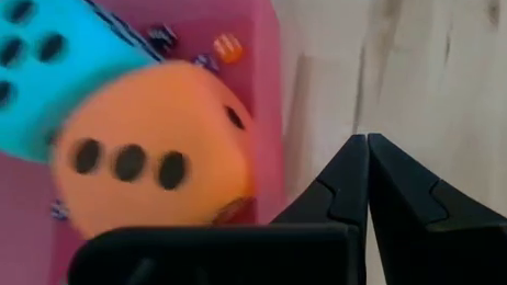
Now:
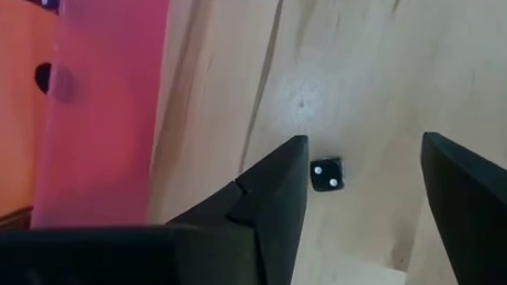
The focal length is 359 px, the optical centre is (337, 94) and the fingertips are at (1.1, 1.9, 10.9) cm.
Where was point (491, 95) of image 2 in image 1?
out of view
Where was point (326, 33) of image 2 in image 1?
[398, 86]
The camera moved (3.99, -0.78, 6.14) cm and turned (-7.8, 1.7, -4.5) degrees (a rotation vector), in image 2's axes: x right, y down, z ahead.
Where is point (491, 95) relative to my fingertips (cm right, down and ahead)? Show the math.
Match in image 1: out of view, so can't triangulate
Estimated depth ~ 16.4 cm
Right of the camera = (x - centre x) * depth / focal length = (491 - 337) * 16.4 / 359 = 7.0 cm
Down from the camera = (y - centre y) * depth / focal length = (95 - 94) * 16.4 / 359 = 0.0 cm
From the fingertips = (right, down, depth) - fingertips = (7.0, 0.0, 16.4) - (1.1, 1.9, 10.9) = (5.9, -1.9, 5.5) cm
Between the fingers? no
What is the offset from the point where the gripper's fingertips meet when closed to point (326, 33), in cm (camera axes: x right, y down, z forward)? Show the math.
Match in image 1: (398, 86)
Lens distortion: small
With the camera's turn undone = (398, 86) rotated by (7.8, -1.7, 4.5) degrees = (390, 41)
Parallax in x = 390 - 326 = 64 px
Pixels from centre = 390 - 337 = 53 px
Depth = (focal length * move right - pixels from centre * move ahead) / parallax = (359 * 3.99 - 53 * 6.14) / 64 = (1432.41 - 325.42) / 64 = 1106.99 / 64 = 17.3 cm
Right of the camera = (x - centre x) * depth / focal length = (326 - 337) * 17.3 / 359 = -0.5 cm
Down from the camera = (y - centre y) * depth / focal length = (33 - 94) * 17.3 / 359 = -2.9 cm
From the fingertips = (right, down, depth) - fingertips = (-0.5, -2.9, 17.3) - (1.1, 1.9, 10.9) = (-1.6, -4.8, 6.4) cm
Between the fingers? no
